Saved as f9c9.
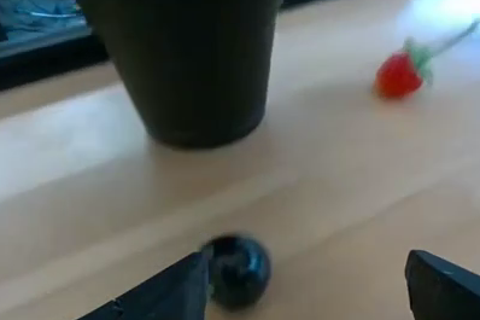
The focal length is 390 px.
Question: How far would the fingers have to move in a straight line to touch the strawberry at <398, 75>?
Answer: 0.156 m.

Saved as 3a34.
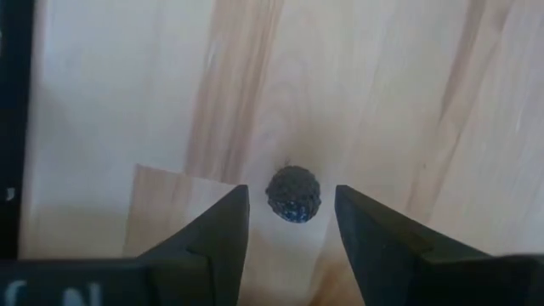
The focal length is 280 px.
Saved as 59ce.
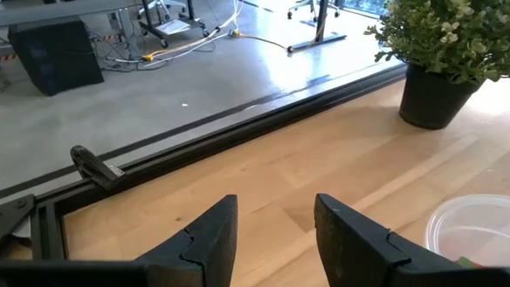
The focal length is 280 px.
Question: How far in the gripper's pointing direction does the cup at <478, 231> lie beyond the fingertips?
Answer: 0.061 m.

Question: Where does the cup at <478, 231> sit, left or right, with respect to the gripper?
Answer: Right.

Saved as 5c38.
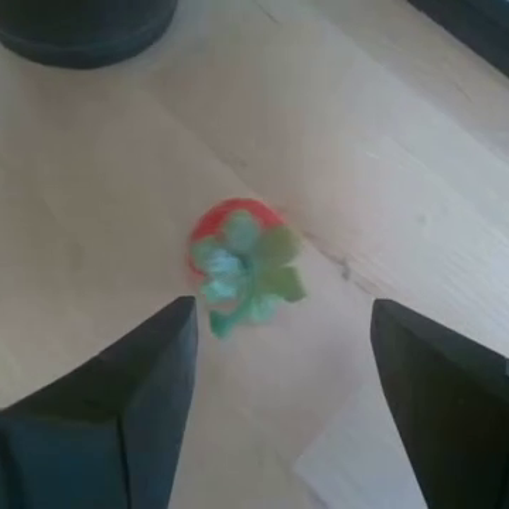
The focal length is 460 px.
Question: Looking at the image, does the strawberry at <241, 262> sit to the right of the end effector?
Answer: Nope.

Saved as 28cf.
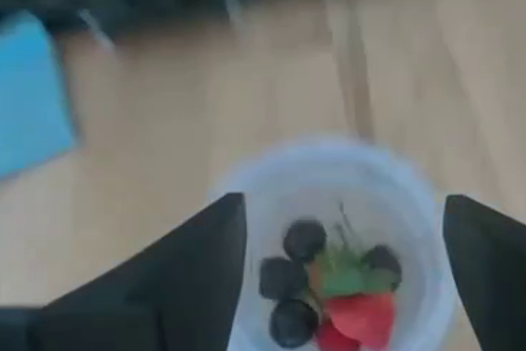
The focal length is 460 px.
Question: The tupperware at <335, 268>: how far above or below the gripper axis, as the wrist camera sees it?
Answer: Down: 0.087 m.

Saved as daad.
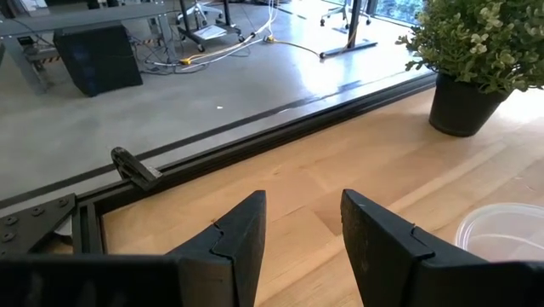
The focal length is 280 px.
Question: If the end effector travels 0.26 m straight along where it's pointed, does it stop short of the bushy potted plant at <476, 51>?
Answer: Nope.

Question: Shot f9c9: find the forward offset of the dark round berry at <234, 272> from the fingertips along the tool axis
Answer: 0.015 m.

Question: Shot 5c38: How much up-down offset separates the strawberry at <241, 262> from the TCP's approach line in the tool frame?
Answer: Up: 0.010 m.

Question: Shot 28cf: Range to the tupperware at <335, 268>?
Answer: 0.241 m.

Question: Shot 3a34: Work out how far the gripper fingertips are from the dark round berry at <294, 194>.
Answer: 0.003 m.

